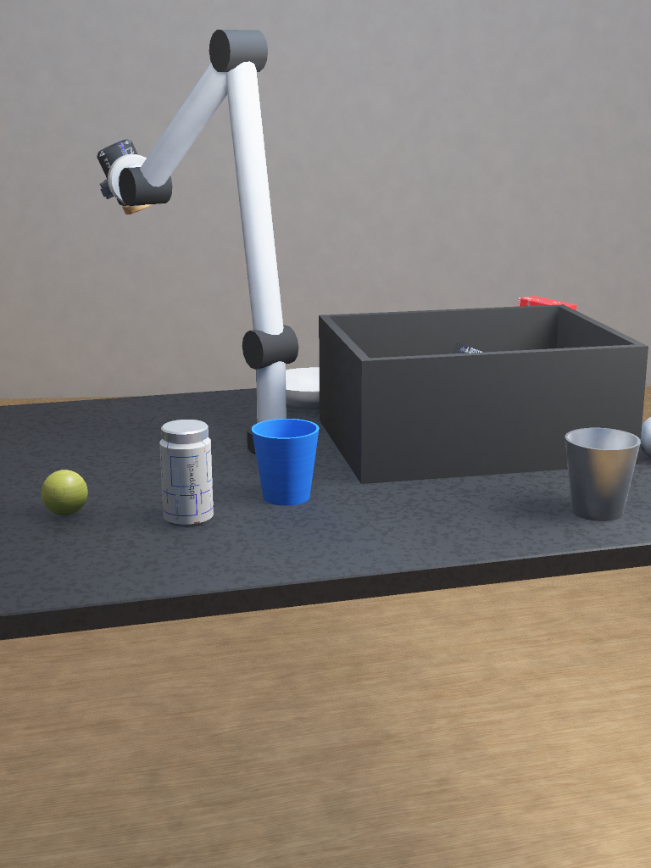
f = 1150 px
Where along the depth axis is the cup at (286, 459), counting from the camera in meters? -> 1.44
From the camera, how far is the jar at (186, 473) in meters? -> 1.38
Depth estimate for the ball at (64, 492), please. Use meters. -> 1.41
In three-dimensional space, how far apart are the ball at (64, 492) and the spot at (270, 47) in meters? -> 3.37
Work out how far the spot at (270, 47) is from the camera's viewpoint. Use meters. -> 4.40
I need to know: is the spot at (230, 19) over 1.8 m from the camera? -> yep
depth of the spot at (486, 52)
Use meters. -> 4.46
